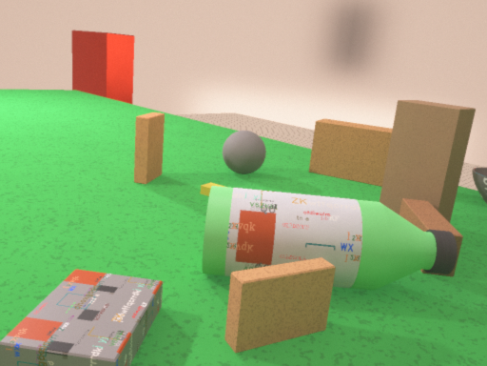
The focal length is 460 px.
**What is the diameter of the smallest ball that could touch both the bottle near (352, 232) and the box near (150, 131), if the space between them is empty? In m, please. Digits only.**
0.185

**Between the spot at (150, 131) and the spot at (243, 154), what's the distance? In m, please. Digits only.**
0.122

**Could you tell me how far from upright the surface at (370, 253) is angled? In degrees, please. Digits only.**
12

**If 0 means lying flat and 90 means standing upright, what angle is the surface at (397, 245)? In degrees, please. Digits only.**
68

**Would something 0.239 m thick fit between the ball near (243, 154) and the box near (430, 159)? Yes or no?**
no

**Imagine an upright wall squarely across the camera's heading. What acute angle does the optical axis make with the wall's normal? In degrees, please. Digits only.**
15

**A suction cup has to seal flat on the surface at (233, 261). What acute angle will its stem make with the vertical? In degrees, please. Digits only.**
73

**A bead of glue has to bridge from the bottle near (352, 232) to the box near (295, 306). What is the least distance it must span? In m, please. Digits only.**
0.022

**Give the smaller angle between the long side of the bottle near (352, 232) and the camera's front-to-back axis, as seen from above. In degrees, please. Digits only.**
90

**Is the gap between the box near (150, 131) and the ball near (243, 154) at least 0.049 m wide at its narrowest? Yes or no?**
yes

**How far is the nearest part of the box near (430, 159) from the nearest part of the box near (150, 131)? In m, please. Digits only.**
0.252

